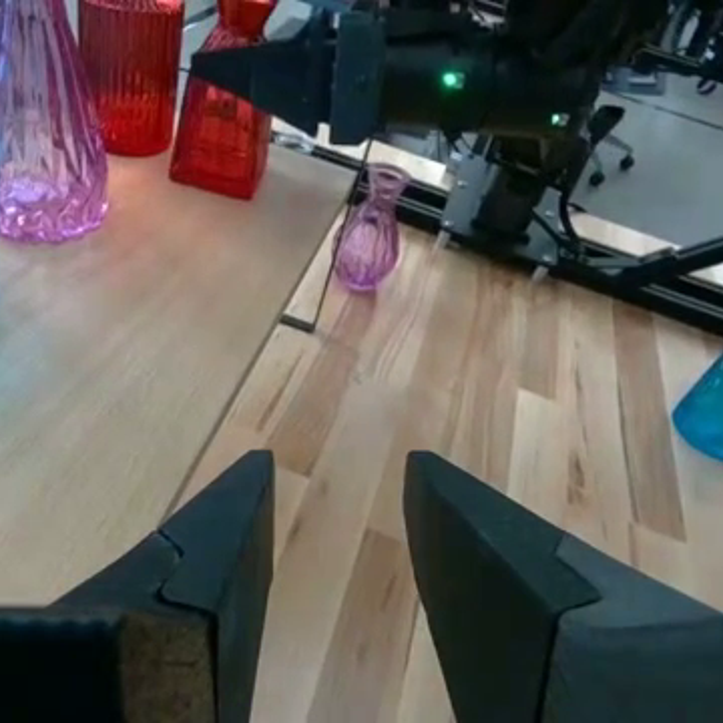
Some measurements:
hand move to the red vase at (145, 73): left: 9.4 centimeters / up: 8.7 centimeters / forward: 31.3 centimeters
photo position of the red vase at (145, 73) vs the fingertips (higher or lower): higher
